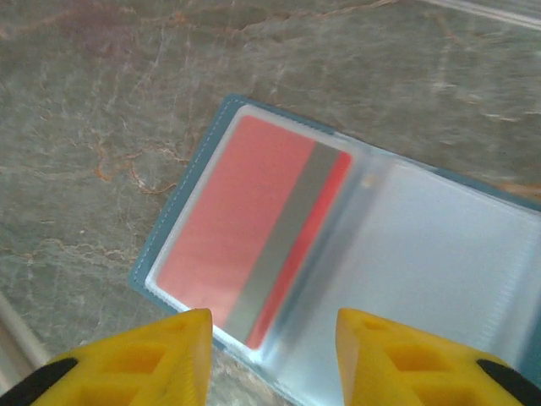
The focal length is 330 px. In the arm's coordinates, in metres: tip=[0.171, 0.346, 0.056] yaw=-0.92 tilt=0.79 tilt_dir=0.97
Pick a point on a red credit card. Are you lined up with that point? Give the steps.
Red credit card: at (245, 228)
Spot straight below the gripper: (302, 317)
Error right in the image ≈ -0.023 m
Error up in the image ≈ 0.035 m
Image right, in the arm's axes = (cos(yaw), sin(yaw)) = (cos(-0.92), sin(-0.92)) = (0.606, -0.796)
Image up, in the arm's axes = (-sin(yaw), cos(yaw)) = (0.796, 0.606)
Move = error right * image right + error up * image up = -0.023 * (0.606, -0.796) + 0.035 * (0.796, 0.606) = (0.014, 0.040) m
New position = tip + move = (0.171, 0.346) + (0.014, 0.040) = (0.185, 0.386) m
Distance to move = sqrt(0.014^2 + 0.040^2) = 0.042 m
Lined up (within 0.02 m)? 0.042 >= 0.02, so no
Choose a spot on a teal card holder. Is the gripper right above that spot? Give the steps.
Teal card holder: at (182, 189)
Spot straight below the gripper: (302, 317)
Error right in the image ≈ -0.059 m
Error up in the image ≈ 0.058 m
Image right, in the arm's axes = (cos(yaw), sin(yaw)) = (cos(-0.92), sin(-0.92)) = (0.606, -0.796)
Image up, in the arm's axes = (-sin(yaw), cos(yaw)) = (0.796, 0.606)
Move = error right * image right + error up * image up = -0.059 * (0.606, -0.796) + 0.058 * (0.796, 0.606) = (0.010, 0.082) m
New position = tip + move = (0.171, 0.346) + (0.010, 0.082) = (0.181, 0.428) m
Distance to move = sqrt(0.010^2 + 0.082^2) = 0.083 m
Lined up (within 0.02 m)? 0.083 >= 0.02, so no
